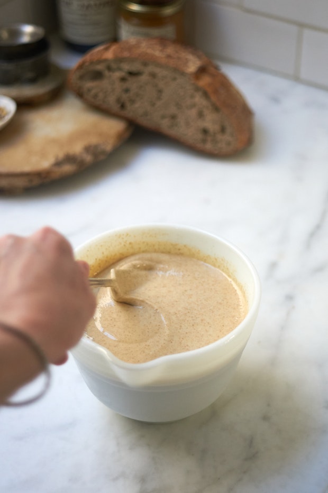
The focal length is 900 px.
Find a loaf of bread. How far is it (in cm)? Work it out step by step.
Position in the image: (166, 92)
Opposite edges: (82, 59), (252, 127)
Span in the image = √((252 - 82)² + (127 - 59)²) = 183 px
Actual span ≈ 21.8 cm
Depth = focal length · actual span / span in the image = 900 · 21.8 / 183 = 107.2 cm
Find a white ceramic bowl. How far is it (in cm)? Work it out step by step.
Position in the image: (168, 371)
Opposite edges: (151, 420), (185, 227)
Span in the image = √((185 - 151)² + (420 - 227)²) = 196 px
Actual span ≈ 15.9 cm
Depth = focal length · actual span / span in the image = 900 · 15.9 / 196 = 73.0 cm
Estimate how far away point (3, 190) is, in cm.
102.9
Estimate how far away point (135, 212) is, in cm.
101.0
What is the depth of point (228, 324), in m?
0.761
